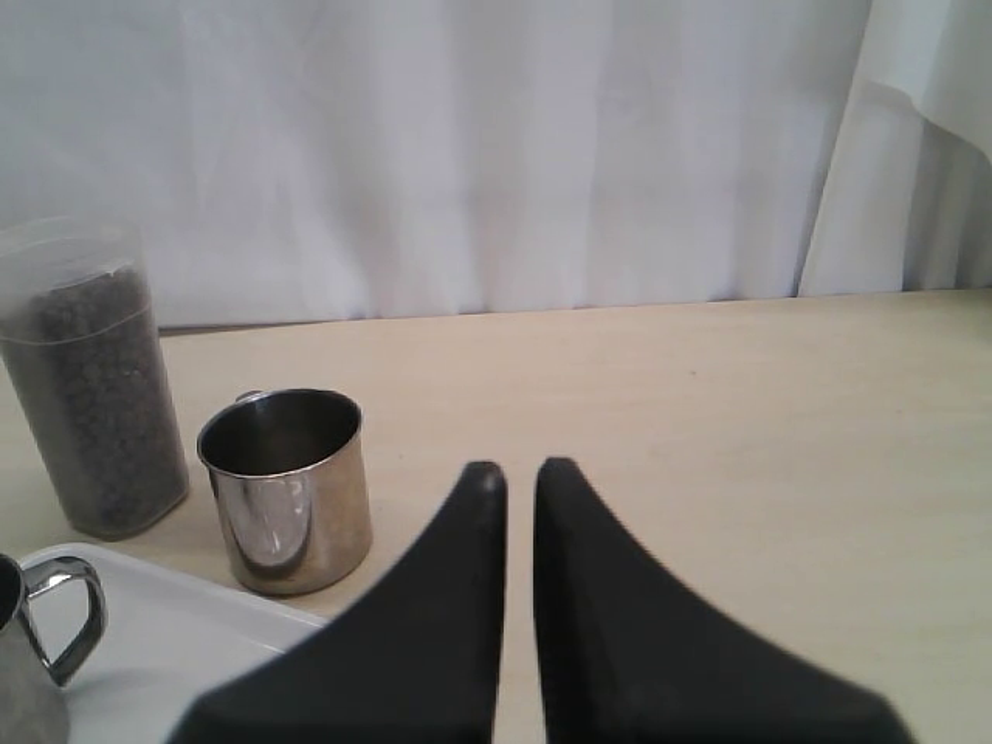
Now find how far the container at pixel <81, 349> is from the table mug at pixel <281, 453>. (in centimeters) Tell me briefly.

Straight line: 11.7 cm.

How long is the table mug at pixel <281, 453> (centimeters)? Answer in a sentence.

That's around 11.1 cm.

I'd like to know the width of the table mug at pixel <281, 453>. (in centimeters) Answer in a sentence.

I'd estimate 7.4 cm.

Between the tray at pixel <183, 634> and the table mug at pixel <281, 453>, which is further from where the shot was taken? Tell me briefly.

Probably the table mug.

